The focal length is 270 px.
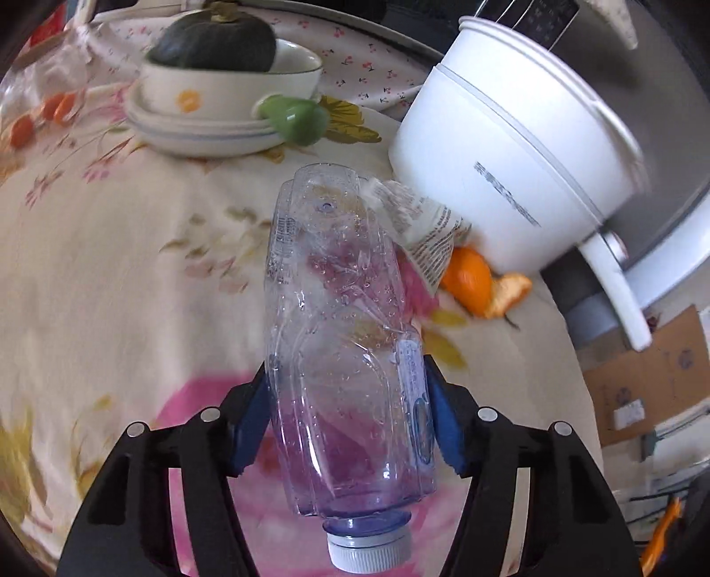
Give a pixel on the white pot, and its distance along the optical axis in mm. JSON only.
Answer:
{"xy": [510, 147], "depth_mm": 139}

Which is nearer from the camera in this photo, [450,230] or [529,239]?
[450,230]

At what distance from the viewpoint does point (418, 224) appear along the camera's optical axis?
0.122 m

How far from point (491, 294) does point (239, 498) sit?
19.9cm

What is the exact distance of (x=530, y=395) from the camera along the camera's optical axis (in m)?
0.179

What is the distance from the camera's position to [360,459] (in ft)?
0.249

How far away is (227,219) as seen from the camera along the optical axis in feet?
0.500

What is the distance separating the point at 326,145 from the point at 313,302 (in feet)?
0.647

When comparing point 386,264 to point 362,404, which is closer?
point 362,404

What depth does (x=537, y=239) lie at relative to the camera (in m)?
0.175

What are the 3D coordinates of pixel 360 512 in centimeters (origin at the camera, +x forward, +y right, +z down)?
(6.7, 0.3, 7.0)

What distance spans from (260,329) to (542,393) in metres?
0.232

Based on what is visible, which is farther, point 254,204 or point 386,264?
point 254,204

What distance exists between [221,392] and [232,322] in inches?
1.39

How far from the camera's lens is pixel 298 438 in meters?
0.080

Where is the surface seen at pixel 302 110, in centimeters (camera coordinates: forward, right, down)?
(12.5, -2.6, -10.2)

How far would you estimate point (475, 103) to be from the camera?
14.2 centimetres

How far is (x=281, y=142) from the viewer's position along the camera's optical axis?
0.188 metres
